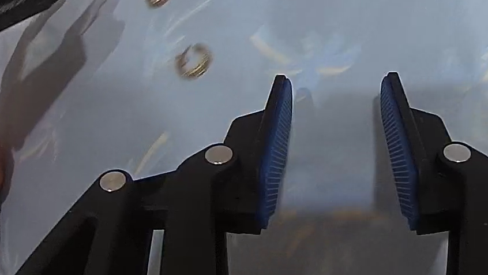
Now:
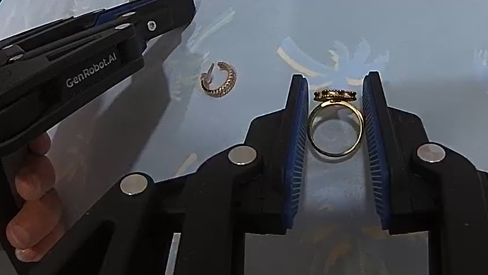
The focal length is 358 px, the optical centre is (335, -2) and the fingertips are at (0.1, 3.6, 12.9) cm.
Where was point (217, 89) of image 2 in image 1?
[192, 70]
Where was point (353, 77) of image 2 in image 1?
[324, 66]
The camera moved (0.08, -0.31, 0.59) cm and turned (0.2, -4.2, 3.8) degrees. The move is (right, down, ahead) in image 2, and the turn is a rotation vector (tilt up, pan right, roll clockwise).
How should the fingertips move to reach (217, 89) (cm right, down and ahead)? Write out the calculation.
Same point in image 1: (192, 70)
Lens distortion: too large to triangulate
Estimated depth ≈ 16.0 cm
Right of the camera ≈ -5.6 cm
Down from the camera ≈ 4.3 cm
From the fingertips = (right, down, depth) - fingertips = (-5.6, 4.3, 16.0) - (0.1, 3.6, 12.9) = (-5.7, 0.7, 3.1) cm
Is that point where the fingertips would close? no
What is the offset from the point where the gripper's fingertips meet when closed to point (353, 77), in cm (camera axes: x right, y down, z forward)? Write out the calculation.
Same point in image 1: (324, 66)
Lens distortion: small
Corrected for the turn = (324, 66) rotated by (-0.2, 4.2, -3.8) degrees = (355, 67)
Disparity in y = 67 - 77 = -10 px
Pixels from centre = 67 - (-2) = 69 px
Depth = (focal length * move down - pixels from centre * move ahead) / disparity = (358 * (-0.31) - 69 * 0.59) / (-10) = (-110.98 - 40.71) / (-10) = -151.69 / (-10) = 15.2 cm
Right of the camera = (x - centre x) * depth / focal length = (353 - 335) * 15.2 / 358 = 0.8 cm
Down from the camera = (y - centre y) * depth / focal length = (77 - (-2)) * 15.2 / 358 = 3.4 cm
From the fingertips = (right, down, depth) - fingertips = (0.8, 3.4, 15.2) - (0.1, 3.6, 12.9) = (0.7, -0.2, 2.3) cm
Is that point where the fingertips would close? no
